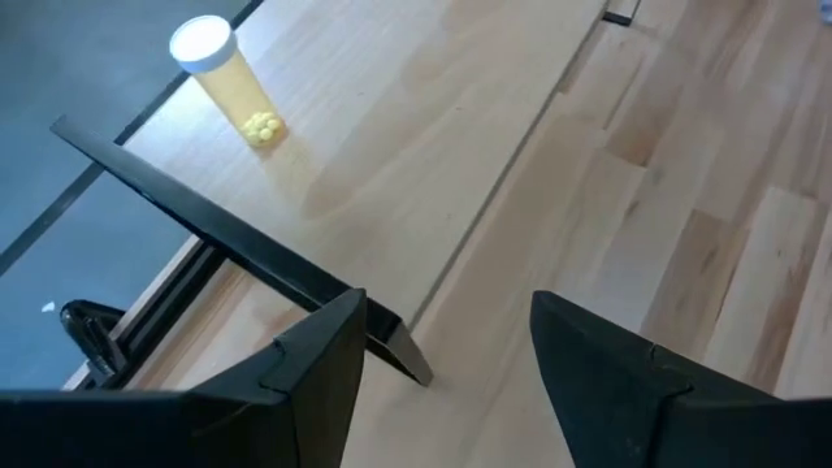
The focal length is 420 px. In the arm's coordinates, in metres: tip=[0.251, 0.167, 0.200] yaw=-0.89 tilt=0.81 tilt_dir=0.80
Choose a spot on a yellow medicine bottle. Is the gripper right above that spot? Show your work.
Yellow medicine bottle: at (206, 53)
Going straight down, the gripper lands at: (471, 394)
Error right in the image ~ -0.099 m
Error up in the image ~ 0.114 m
Image right, in the arm's axes = (cos(yaw), sin(yaw)) = (cos(-0.89), sin(-0.89)) = (0.629, -0.777)
Image up, in the arm's axes = (-sin(yaw), cos(yaw)) = (0.777, 0.629)
Move = error right * image right + error up * image up = -0.099 * (0.629, -0.777) + 0.114 * (0.777, 0.629) = (0.026, 0.149) m
Goal = tip + move = (0.251, 0.167) + (0.026, 0.149) = (0.277, 0.316) m
Length of the move = sqrt(0.026**2 + 0.149**2) = 0.151 m
Lined up (within 0.02 m)? 0.151 >= 0.02, so no
